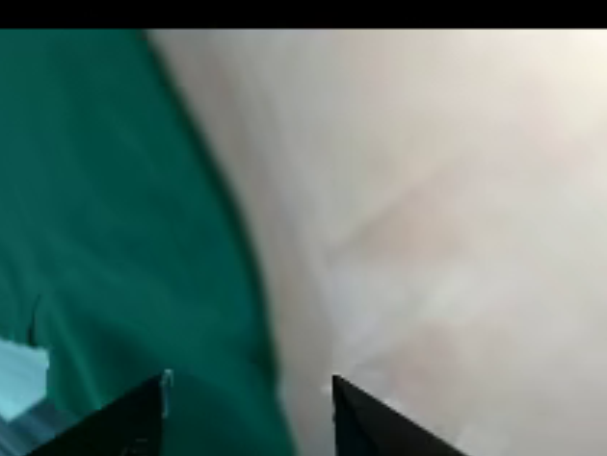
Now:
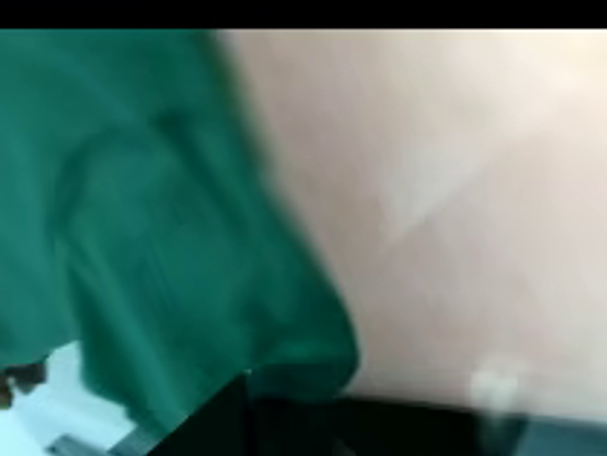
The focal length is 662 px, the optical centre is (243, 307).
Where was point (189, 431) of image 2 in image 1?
on the gripper
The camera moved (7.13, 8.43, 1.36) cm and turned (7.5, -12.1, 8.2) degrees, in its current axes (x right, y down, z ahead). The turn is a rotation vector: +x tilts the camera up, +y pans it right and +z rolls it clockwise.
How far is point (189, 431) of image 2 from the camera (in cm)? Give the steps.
In image 1: it moves with the camera, so can't triangulate
Depth by eye ≈ 13.0 cm
